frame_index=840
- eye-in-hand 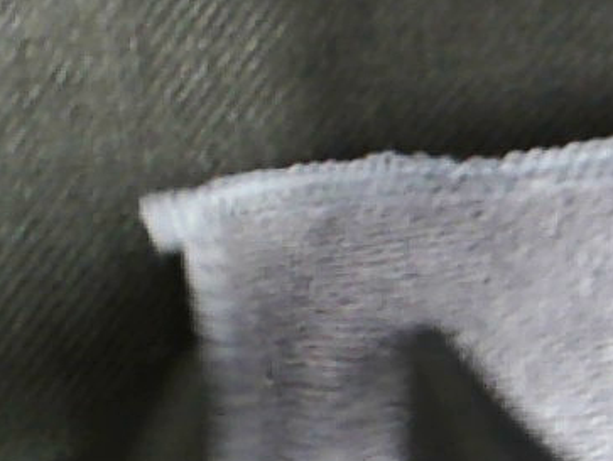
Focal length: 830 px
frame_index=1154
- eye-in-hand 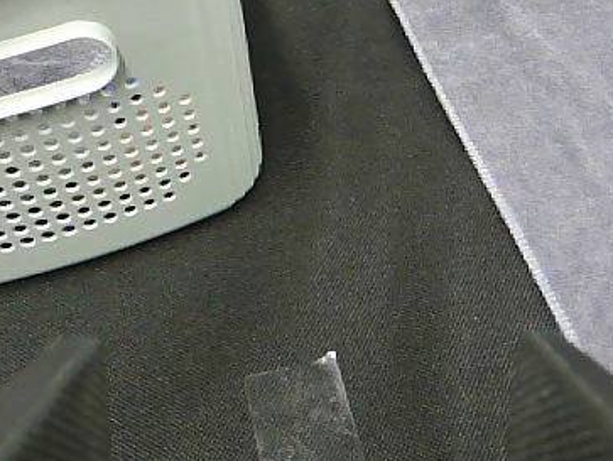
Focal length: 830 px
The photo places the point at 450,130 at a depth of 480 mm.
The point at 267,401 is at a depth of 390 mm.
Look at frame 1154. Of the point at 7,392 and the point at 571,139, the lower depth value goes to the point at 7,392.
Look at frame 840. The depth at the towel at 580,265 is 120 mm.
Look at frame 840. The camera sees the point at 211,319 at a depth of 119 mm.
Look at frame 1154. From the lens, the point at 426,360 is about 395 mm away.
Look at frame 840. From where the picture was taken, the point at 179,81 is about 116 mm away.
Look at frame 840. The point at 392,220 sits 119 mm from the camera.
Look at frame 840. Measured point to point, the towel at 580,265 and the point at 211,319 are 53 mm apart.
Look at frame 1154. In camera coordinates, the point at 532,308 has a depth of 407 mm.
